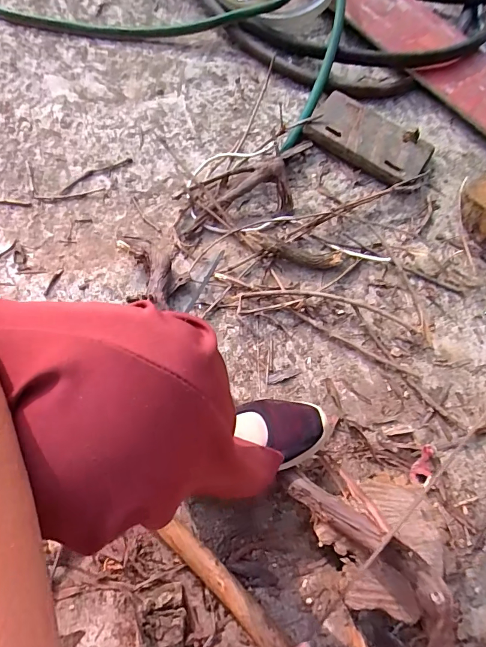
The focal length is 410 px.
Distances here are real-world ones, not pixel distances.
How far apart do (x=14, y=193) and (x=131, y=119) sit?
0.280 metres

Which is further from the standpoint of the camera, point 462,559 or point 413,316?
point 413,316

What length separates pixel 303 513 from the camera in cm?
59.5

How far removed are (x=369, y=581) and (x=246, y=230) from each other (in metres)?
0.567

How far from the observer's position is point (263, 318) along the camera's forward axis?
2.300ft

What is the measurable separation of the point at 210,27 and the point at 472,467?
1.030 meters

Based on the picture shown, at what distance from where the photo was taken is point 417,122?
899 millimetres

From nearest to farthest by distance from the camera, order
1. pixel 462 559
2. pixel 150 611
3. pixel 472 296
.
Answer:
pixel 150 611 < pixel 462 559 < pixel 472 296

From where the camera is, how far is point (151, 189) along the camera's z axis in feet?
2.586

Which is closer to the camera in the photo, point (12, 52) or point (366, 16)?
point (12, 52)

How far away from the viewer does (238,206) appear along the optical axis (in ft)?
2.575

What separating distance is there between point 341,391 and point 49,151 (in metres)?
0.712

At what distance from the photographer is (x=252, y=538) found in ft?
1.898

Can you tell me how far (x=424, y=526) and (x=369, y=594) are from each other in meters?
0.110

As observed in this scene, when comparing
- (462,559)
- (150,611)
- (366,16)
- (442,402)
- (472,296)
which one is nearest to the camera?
(150,611)

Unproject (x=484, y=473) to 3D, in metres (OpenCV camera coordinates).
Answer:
(0.373, 0.232, 0.627)

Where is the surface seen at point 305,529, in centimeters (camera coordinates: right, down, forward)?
(9.0, 29.9, 58.8)

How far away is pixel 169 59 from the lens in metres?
0.909

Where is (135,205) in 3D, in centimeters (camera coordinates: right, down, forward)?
(-20.3, -22.3, 76.8)

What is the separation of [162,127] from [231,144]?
147mm

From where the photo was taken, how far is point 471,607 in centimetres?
56.1

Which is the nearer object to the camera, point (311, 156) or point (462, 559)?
point (462, 559)

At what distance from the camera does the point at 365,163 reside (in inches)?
32.17
